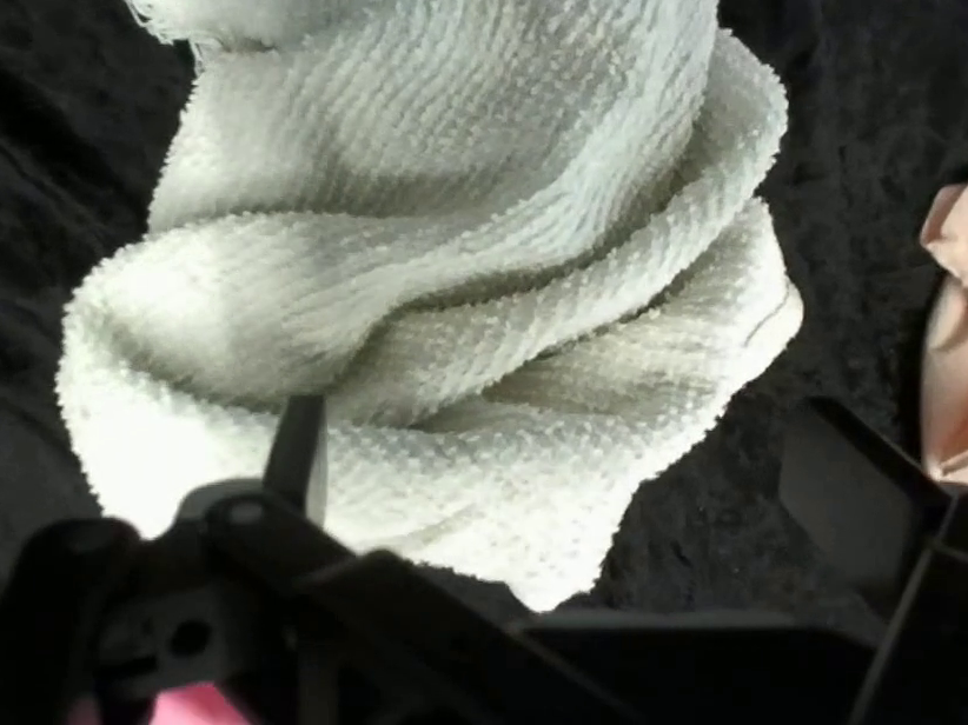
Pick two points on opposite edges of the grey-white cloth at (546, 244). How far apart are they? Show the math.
Physical size ≈ 17.6 cm
Opposite edges: (132, 244), (777, 244)
Apparent size = 777 − 132 = 645 px
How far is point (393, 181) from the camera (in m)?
0.206
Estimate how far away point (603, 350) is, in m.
0.219
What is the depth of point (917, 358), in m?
0.303
